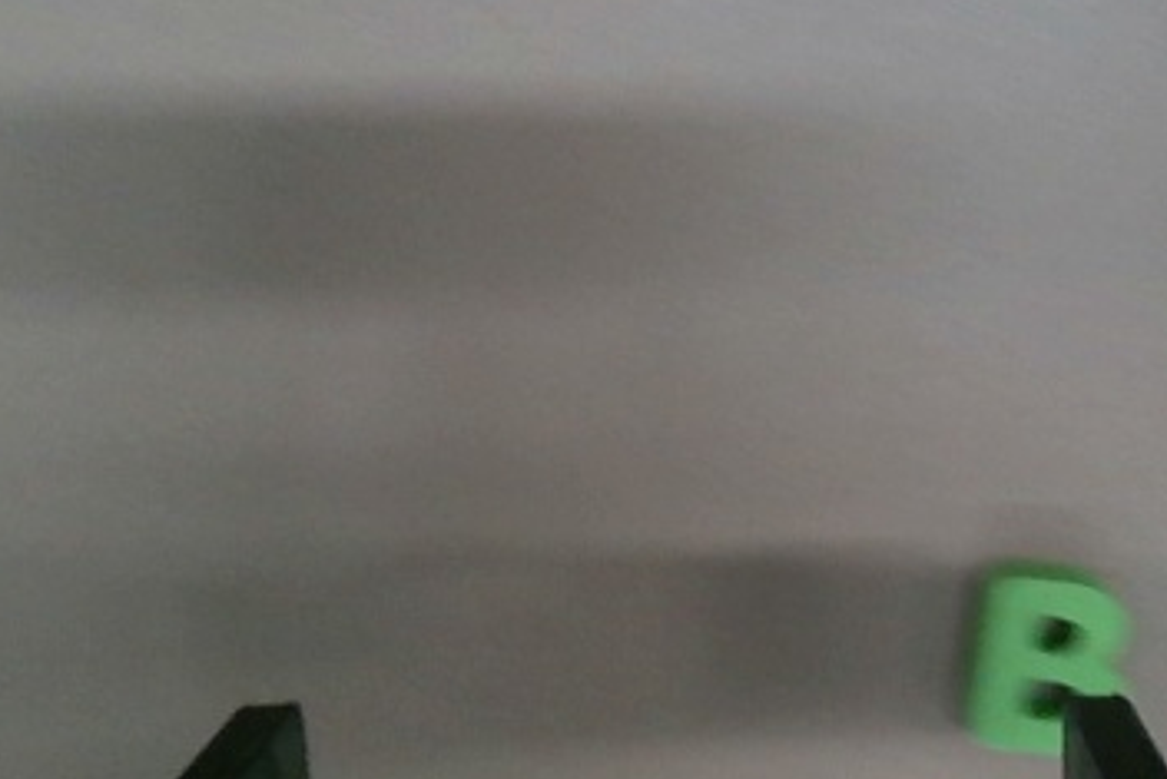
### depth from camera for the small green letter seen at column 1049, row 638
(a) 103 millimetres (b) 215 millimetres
b

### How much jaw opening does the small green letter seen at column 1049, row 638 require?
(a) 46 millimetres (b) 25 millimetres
b

